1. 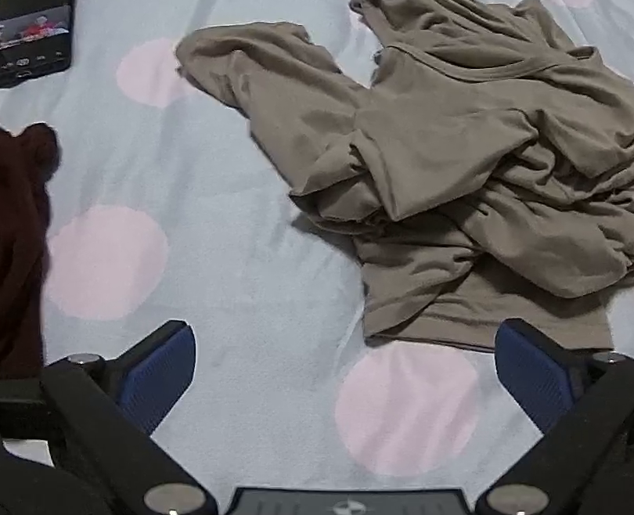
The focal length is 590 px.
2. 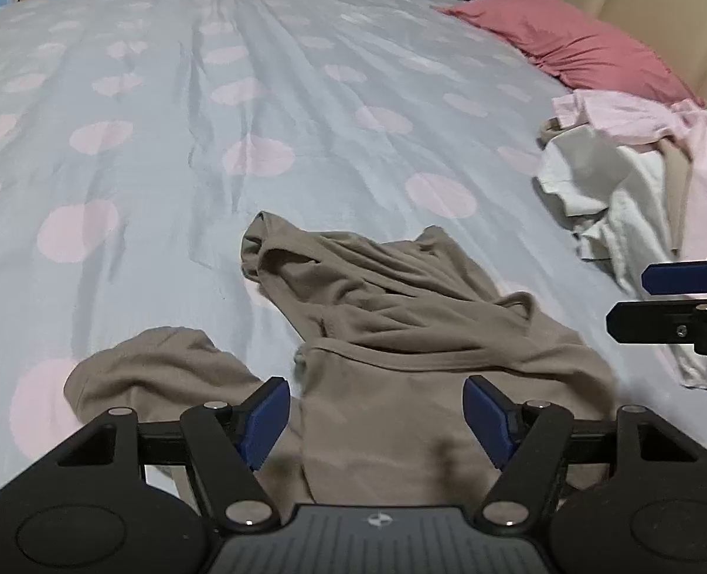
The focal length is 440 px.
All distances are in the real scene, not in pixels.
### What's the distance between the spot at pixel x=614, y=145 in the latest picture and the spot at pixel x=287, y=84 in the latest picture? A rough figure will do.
approximately 398 mm

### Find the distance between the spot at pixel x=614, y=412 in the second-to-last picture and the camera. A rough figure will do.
approximately 77 mm

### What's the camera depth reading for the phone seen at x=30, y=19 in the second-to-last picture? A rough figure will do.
approximately 399 mm

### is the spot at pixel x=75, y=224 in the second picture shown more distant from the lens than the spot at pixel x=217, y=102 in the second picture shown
no

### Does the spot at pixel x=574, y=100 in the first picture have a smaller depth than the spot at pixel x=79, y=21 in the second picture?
yes

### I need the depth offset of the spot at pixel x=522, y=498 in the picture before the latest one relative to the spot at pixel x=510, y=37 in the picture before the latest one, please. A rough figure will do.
approximately -313 mm

